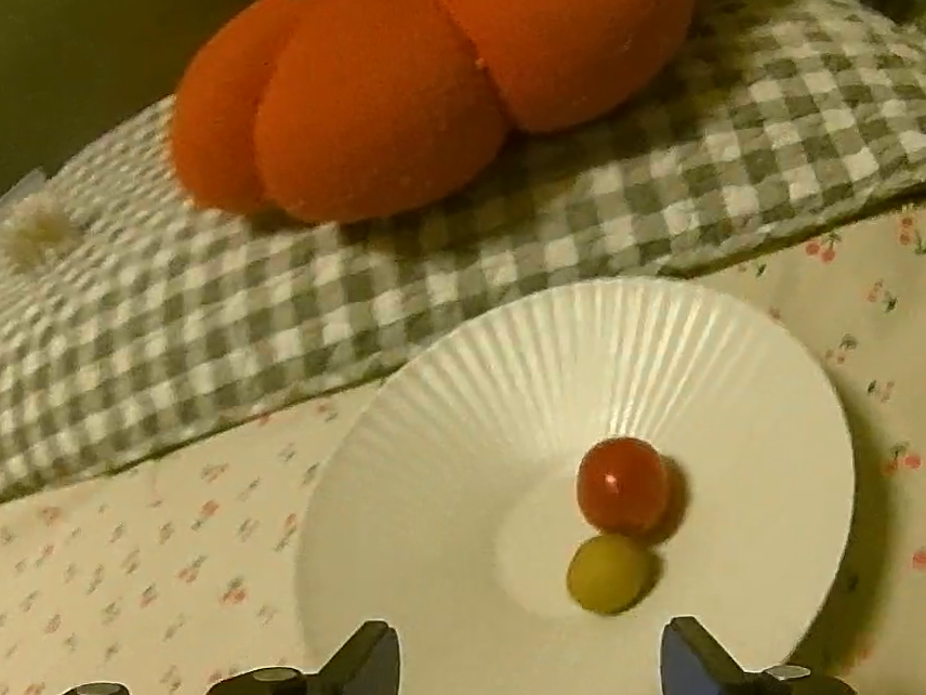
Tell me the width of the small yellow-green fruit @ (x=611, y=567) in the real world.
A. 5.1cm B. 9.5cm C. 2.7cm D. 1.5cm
C.
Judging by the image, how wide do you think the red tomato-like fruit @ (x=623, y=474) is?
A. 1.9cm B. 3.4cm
B.
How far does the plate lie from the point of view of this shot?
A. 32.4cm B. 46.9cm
A.
